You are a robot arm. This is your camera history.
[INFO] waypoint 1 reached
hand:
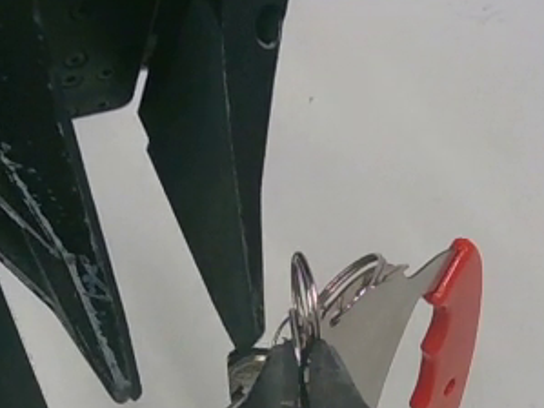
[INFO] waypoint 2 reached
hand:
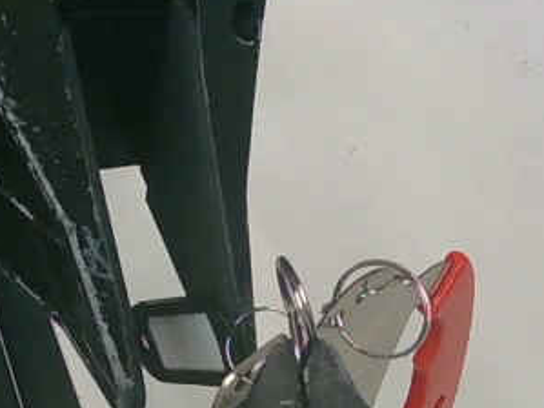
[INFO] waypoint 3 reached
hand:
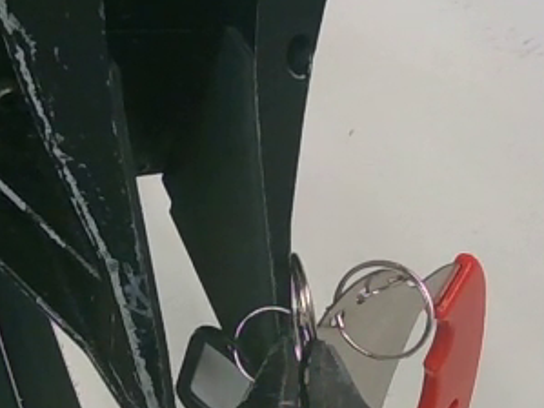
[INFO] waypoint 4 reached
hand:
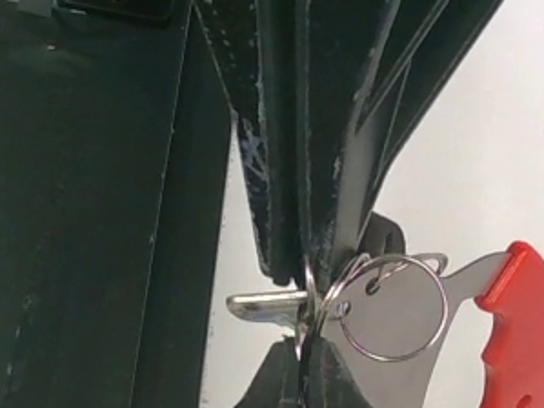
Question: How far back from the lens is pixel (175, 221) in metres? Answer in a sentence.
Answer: The camera is 0.412 meters from pixel (175, 221).

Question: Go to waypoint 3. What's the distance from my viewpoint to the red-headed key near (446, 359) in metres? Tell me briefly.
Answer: 0.202 meters from the camera.

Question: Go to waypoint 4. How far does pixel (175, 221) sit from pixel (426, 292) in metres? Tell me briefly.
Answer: approx 0.262 meters

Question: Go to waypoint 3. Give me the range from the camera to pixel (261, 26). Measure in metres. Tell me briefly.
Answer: Roughly 0.154 meters from the viewpoint.

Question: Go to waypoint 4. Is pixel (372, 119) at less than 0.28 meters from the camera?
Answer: yes

